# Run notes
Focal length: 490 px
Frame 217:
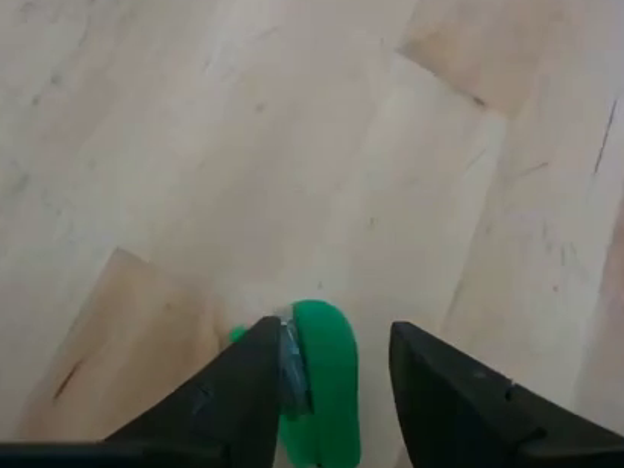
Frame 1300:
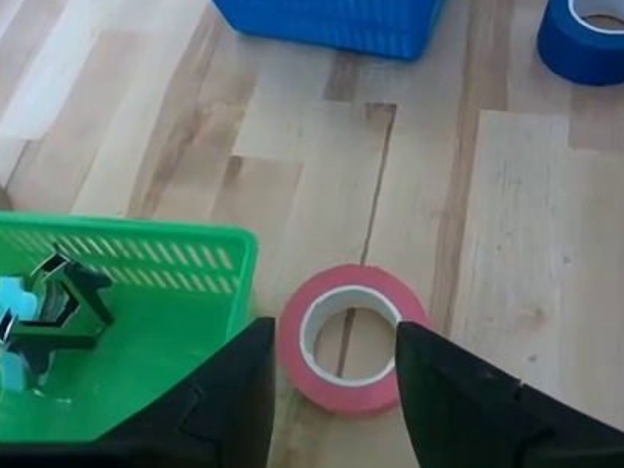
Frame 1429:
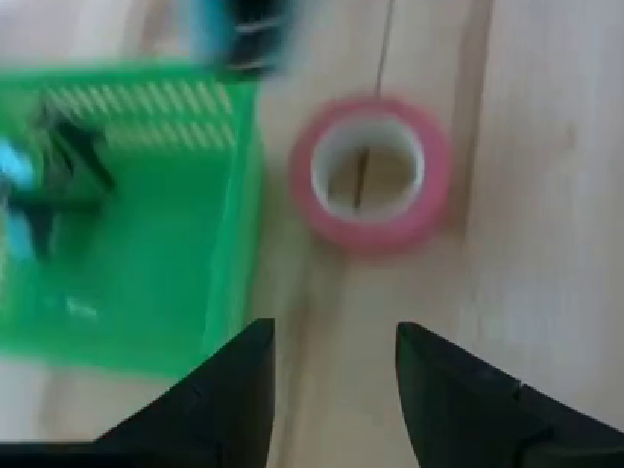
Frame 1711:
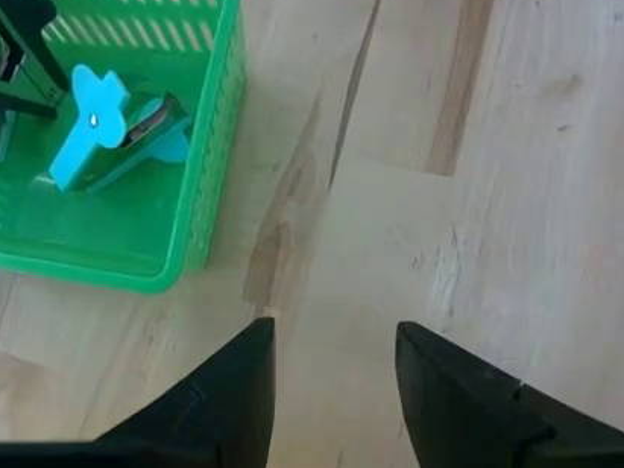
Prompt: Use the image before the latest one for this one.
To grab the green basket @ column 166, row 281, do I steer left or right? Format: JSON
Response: {"estimate": "left"}

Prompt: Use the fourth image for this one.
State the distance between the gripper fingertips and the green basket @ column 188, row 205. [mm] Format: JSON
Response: {"estimate_mm": 60}

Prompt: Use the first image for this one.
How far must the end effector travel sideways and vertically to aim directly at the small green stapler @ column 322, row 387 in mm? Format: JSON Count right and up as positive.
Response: {"right_mm": -3, "up_mm": -8}

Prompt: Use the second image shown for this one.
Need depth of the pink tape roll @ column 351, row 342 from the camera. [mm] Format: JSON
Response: {"estimate_mm": 224}

